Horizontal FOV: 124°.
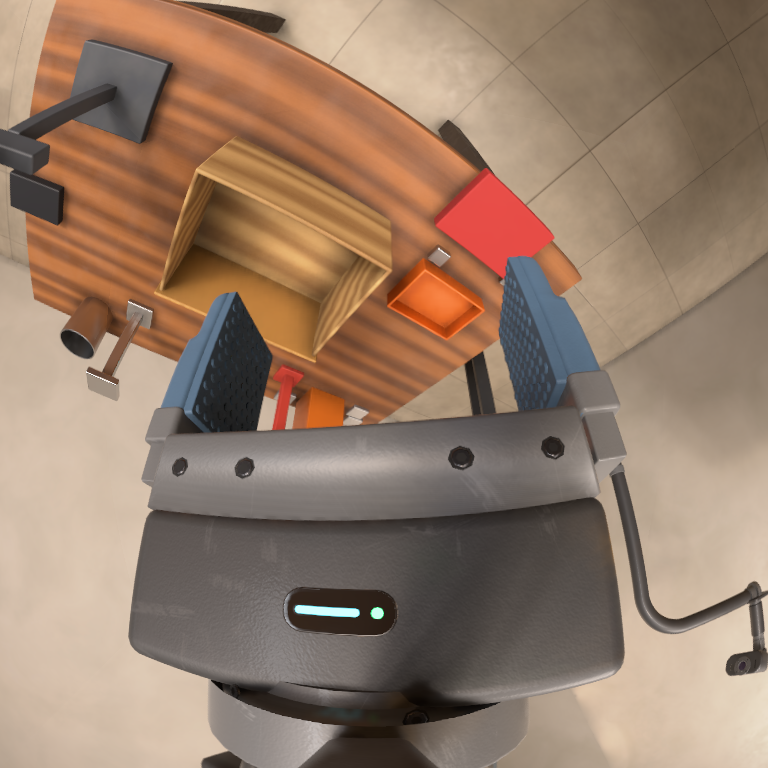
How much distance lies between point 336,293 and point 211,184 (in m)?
0.18

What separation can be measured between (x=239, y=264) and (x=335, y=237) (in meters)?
0.17

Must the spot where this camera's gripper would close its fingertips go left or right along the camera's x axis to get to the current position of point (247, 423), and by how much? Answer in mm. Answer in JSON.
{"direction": "left", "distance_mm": 45}

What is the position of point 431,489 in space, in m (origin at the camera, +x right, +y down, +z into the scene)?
(0.008, 0.019, 0.060)

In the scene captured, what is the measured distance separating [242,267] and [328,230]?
16.7cm

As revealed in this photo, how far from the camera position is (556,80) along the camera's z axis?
697mm

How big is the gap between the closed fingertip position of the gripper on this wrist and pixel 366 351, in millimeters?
393

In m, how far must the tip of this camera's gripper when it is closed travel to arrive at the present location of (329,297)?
0.29

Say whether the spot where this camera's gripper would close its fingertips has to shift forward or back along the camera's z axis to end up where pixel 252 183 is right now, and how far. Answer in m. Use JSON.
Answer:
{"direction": "forward", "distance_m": 0.103}

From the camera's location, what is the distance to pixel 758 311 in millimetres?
1025

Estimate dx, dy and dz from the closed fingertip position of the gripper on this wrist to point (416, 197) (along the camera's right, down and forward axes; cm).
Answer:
(3.6, -16.1, 19.7)

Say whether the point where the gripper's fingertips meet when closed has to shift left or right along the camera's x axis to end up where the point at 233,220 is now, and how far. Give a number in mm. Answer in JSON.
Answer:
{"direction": "left", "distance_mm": 155}

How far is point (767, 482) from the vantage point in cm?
82.8

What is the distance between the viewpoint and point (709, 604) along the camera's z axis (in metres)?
0.84

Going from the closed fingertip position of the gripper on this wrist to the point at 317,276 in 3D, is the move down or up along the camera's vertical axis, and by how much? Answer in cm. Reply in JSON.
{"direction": "up", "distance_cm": 9.6}

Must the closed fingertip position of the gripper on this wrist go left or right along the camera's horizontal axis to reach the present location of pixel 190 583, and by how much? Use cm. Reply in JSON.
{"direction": "left", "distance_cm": 3.3}

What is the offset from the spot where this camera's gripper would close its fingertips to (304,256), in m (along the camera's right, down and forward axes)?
(-0.084, -0.113, 0.240)

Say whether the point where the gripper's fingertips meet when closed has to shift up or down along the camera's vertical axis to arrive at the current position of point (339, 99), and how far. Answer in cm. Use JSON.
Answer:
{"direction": "up", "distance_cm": 22.2}

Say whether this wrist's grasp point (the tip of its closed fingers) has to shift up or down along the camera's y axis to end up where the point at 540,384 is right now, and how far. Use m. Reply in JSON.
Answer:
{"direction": "down", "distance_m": 0.027}

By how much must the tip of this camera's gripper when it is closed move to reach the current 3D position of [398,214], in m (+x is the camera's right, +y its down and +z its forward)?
(0.019, -0.149, 0.213)
